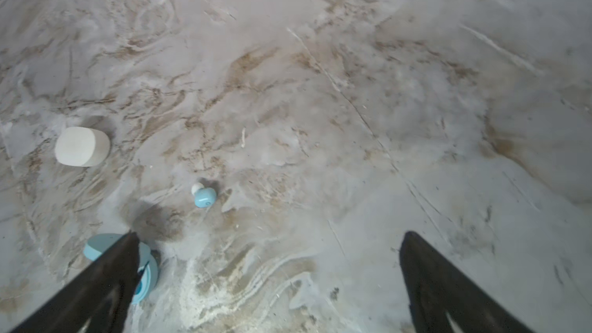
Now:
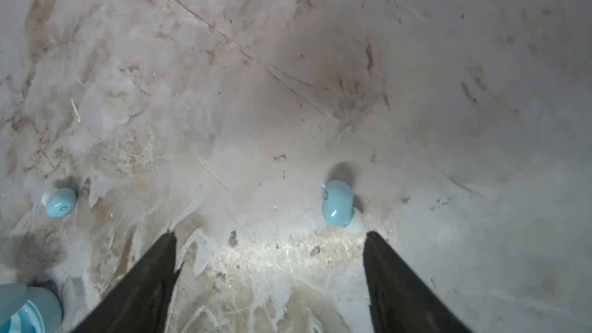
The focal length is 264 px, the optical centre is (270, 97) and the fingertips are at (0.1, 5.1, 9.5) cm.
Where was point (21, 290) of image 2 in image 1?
[147, 249]
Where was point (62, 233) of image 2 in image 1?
[187, 219]
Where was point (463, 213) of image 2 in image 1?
out of view
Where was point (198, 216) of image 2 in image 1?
[311, 262]
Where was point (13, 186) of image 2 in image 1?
[162, 165]
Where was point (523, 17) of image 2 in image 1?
out of view
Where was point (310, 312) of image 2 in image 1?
out of view
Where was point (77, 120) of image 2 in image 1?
[241, 145]
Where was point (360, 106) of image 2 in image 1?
[471, 244]
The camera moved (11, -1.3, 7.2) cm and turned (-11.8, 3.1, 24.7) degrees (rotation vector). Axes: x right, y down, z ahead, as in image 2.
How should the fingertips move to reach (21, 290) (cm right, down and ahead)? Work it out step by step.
Match in image 1: (147, 249)
Lens distortion: small
Corrected for the turn = (147, 249) rotated by (11.8, -3.1, -24.7) degrees = (202, 223)
Shift in x = 202 - 21 = 181 px
Pixels from centre = 202 - 270 = -68 px
Depth = (focal length × move right - pixels from centre × move ahead) / shift = (264 × 11 - (-68) × 7.2) / 181 = (2904 - (-489.6)) / 181 = 3393.6 / 181 = 18.7 cm
Right of the camera ≈ -17.7 cm
Down from the camera ≈ 12.8 cm
Offset = (right, down, depth) - fingertips = (-17.7, 12.8, 18.7) - (0.1, 5.1, 9.5) = (-17.8, 7.7, 9.2) cm
Is that point where the fingertips would close? no
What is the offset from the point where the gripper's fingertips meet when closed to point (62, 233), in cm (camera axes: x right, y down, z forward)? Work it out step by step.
Match in image 1: (187, 219)
Lens distortion: small
Corrected for the turn = (187, 219) rotated by (11.8, -3.1, -24.7) degrees = (223, 185)
Shift in x = 223 - 62 = 161 px
Pixels from centre = 223 - 270 = -47 px
Depth = (focal length × move right - pixels from centre × move ahead) / shift = (264 × 11 - (-47) × 7.2) / 161 = (2904 - (-338.4)) / 161 = 3242.4 / 161 = 20.1 cm
Right of the camera ≈ -15.9 cm
Down from the camera ≈ 9.7 cm
Offset = (right, down, depth) - fingertips = (-15.9, 9.7, 20.1) - (0.1, 5.1, 9.5) = (-16.0, 4.6, 10.6) cm
Is that point where the fingertips would close? no
